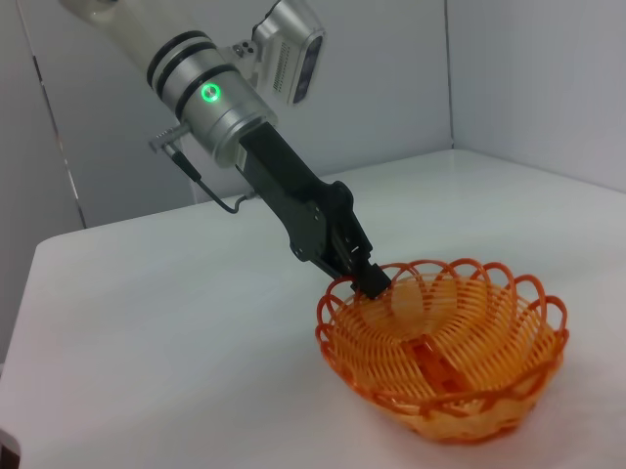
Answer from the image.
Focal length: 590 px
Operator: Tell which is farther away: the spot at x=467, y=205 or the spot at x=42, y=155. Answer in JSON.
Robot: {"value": "spot at x=42, y=155"}
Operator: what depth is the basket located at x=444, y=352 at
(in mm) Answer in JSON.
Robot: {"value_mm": 365}
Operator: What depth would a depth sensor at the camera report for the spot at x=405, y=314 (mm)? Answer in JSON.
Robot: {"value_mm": 402}
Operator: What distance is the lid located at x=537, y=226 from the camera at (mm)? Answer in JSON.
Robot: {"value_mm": null}
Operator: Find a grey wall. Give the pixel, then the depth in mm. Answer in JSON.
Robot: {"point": [527, 79], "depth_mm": 722}
